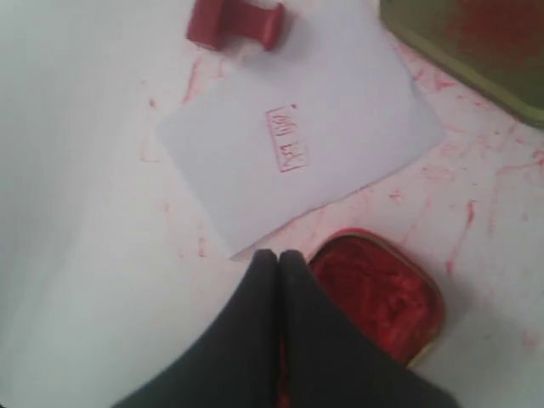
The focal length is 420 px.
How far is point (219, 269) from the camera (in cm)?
27.6
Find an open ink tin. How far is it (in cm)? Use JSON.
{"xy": [379, 293], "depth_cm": 24.8}
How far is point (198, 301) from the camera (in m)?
0.281
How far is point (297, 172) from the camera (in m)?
0.259
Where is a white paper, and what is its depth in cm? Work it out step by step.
Location: (297, 152)
Edges: (191, 186), (399, 62)
Size in pixels = sqrt((399 - 191)^2 + (186 - 62)^2) = 242 px
True size: about 14.8 cm
Distance from the camera = focal length * true size / size in pixels = 420 * 14.8 / 242 = 25.7 cm
